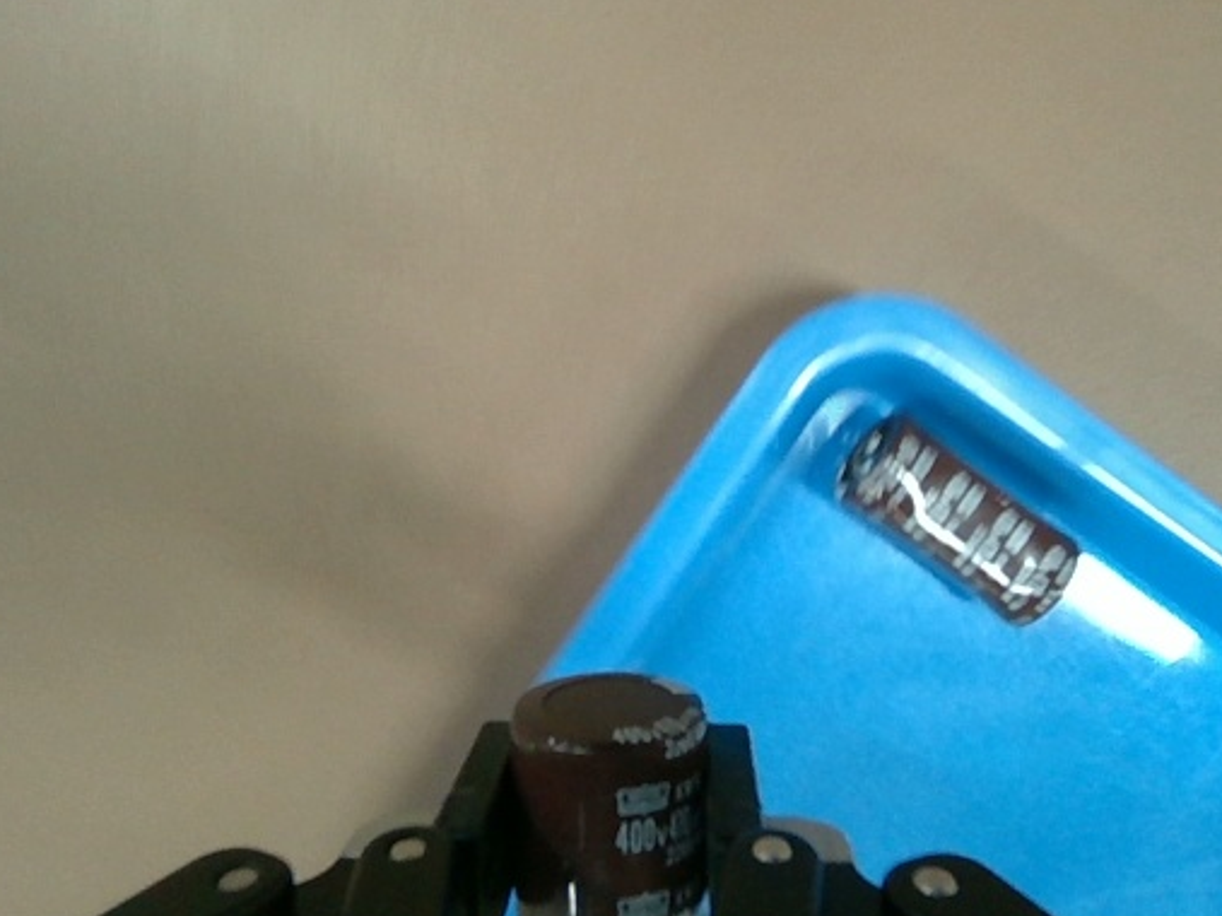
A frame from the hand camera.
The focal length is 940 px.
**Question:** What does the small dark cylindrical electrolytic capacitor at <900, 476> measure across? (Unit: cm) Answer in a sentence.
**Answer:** The real-world width of the small dark cylindrical electrolytic capacitor at <900, 476> is close to 2.3 centimetres.

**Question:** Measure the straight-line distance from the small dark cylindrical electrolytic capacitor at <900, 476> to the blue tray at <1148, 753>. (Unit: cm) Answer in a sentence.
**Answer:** The real-world distance between the small dark cylindrical electrolytic capacitor at <900, 476> and the blue tray at <1148, 753> is approximately 12.8 centimetres.

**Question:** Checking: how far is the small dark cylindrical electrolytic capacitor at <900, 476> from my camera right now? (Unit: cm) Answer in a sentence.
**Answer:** The range from the camera to the small dark cylindrical electrolytic capacitor at <900, 476> is 23.3 centimetres.

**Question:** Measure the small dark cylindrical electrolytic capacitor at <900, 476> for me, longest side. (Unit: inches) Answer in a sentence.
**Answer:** The estimate for the length of the small dark cylindrical electrolytic capacitor at <900, 476> is 2.5 inches.

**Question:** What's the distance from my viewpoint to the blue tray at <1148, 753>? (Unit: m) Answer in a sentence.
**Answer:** Measured from the camera, the blue tray at <1148, 753> is 0.277 metres away.

